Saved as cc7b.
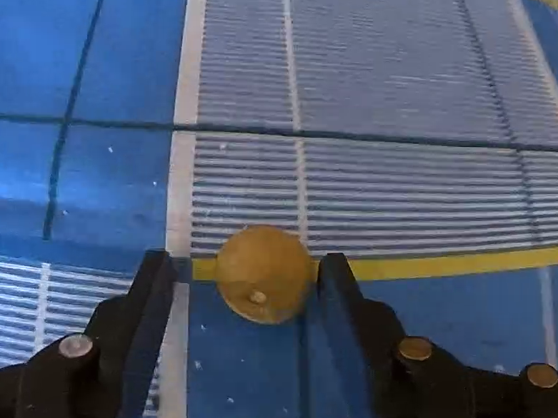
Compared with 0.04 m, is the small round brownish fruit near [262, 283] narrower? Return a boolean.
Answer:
True
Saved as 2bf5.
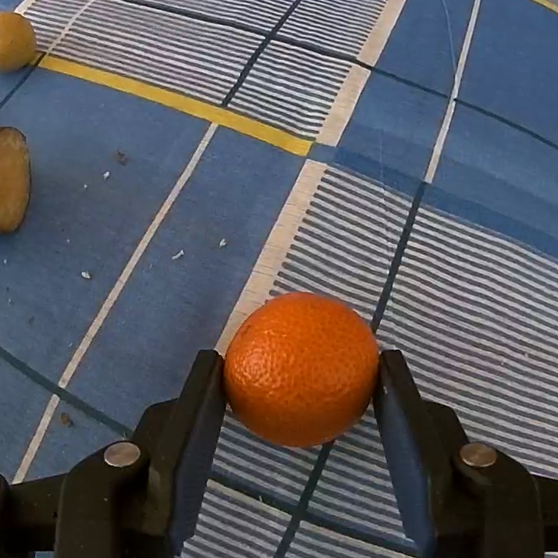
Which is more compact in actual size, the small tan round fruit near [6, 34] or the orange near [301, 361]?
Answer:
The small tan round fruit
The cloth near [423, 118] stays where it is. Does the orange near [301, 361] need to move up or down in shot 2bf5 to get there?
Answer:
Up
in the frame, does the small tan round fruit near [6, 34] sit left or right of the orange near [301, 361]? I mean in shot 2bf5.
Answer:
Left
